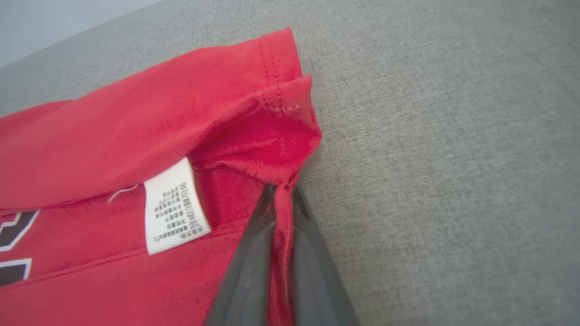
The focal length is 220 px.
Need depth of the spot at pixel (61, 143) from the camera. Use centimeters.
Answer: It's 11.8 cm away.
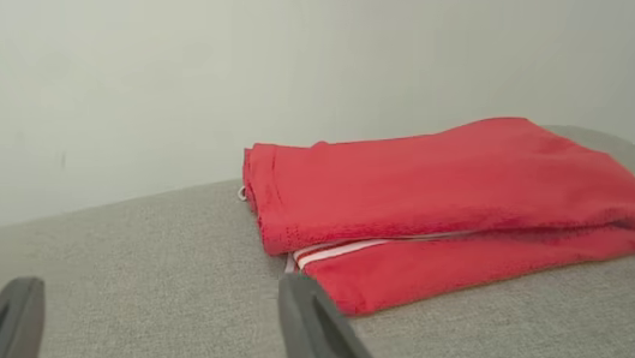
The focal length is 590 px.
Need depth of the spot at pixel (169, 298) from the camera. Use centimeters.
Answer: It's 30.8 cm away.
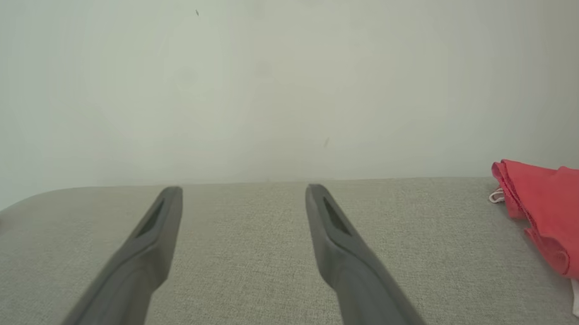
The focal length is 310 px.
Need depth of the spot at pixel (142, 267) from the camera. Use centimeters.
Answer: It's 7.4 cm away.
